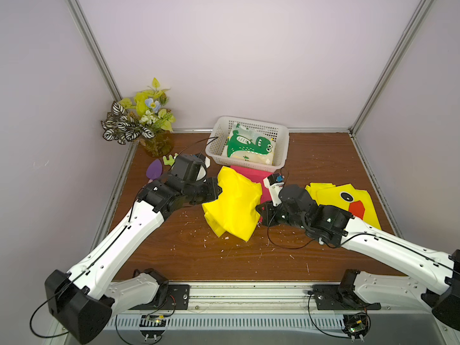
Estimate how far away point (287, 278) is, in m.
0.788
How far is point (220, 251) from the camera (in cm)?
84.3
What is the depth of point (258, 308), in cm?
74.3
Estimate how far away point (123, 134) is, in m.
0.913
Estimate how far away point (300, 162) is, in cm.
109.9
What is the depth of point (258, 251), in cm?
84.5
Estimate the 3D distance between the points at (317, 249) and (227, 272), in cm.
33.8
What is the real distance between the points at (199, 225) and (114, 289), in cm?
41.5
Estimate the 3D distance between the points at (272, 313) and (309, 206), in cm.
41.6
